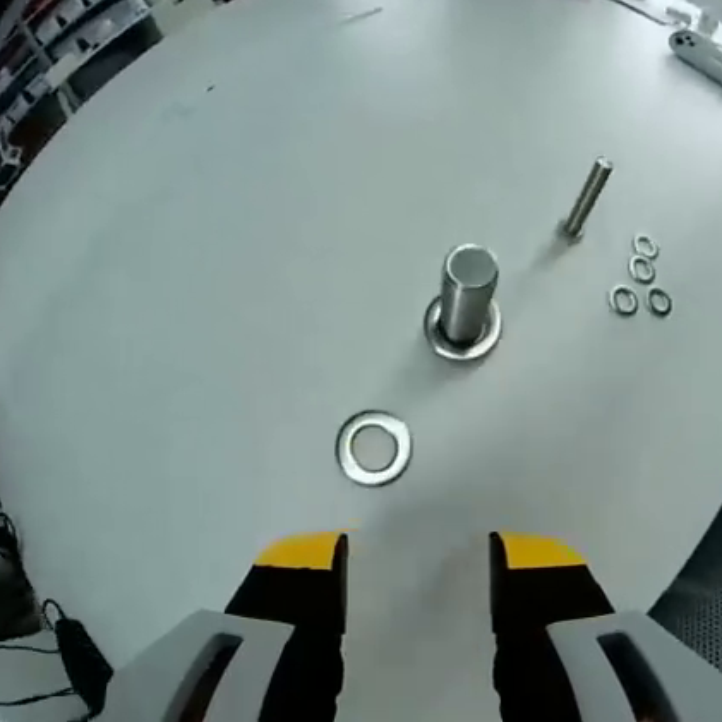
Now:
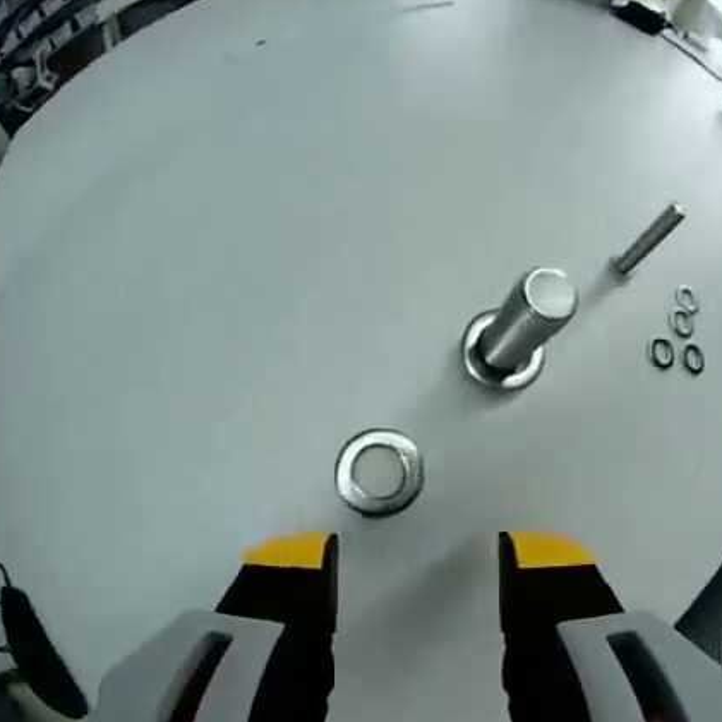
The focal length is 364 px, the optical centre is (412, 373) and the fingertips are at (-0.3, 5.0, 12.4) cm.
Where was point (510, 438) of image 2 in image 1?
[483, 404]
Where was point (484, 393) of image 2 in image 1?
[452, 365]
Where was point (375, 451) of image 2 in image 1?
[368, 431]
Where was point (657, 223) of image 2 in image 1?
[590, 180]
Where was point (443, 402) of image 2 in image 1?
[417, 377]
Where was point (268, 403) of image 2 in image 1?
[270, 407]
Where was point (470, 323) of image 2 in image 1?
[433, 301]
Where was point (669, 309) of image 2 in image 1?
[627, 259]
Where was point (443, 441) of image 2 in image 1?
[423, 412]
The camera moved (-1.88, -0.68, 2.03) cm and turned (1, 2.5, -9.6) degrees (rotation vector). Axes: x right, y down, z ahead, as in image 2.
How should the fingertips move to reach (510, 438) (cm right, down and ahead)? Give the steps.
Same point in image 1: (483, 404)
Lens distortion: small
With the camera's turn undone = (483, 404) rotated by (-1, -2.5, 9.6) degrees = (460, 420)
Disparity in x = 460 - 510 = -50 px
Pixels from centre = 460 - 412 = 48 px
Depth = (focal length * move right - pixels from centre * move ahead) / disparity = (364 * (-1.88) - 48 * 2.03) / (-50) = (-684.32 - 97.44) / (-50) = -781.76 / (-50) = 15.6 cm
Right of the camera = (x - centre x) * depth / focal length = (510 - 412) * 15.6 / 364 = 4.2 cm
Down from the camera = (y - centre y) * depth / focal length = (438 - 373) * 15.6 / 364 = 2.8 cm
From the fingertips = (right, down, depth) - fingertips = (4.2, 2.8, 15.6) - (-0.3, 5.0, 12.4) = (4.5, -2.2, 3.2) cm
If I closed now, would that point be between the fingertips? no
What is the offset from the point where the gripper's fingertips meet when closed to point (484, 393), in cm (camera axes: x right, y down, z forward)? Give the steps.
Same point in image 1: (452, 365)
Lens distortion: small
With the camera's turn undone = (452, 365) rotated by (-1, -2.5, 9.6) degrees = (436, 377)
Disparity in x = 436 - 484 = -48 px
Pixels from centre = 436 - 412 = 24 px
Depth = (focal length * move right - pixels from centre * move ahead) / disparity = (364 * (-1.88) - 24 * 2.03) / (-48) = (-684.32 - 48.72) / (-48) = -733.04 / (-48) = 15.3 cm
Right of the camera = (x - centre x) * depth / focal length = (484 - 412) * 15.3 / 364 = 3.0 cm
Down from the camera = (y - centre y) * depth / focal length = (393 - 373) * 15.3 / 364 = 0.8 cm
From the fingertips = (right, down, depth) - fingertips = (3.0, 0.8, 15.3) - (-0.3, 5.0, 12.4) = (3.3, -4.2, 2.9) cm
If I closed now, would that point be between the fingertips? no
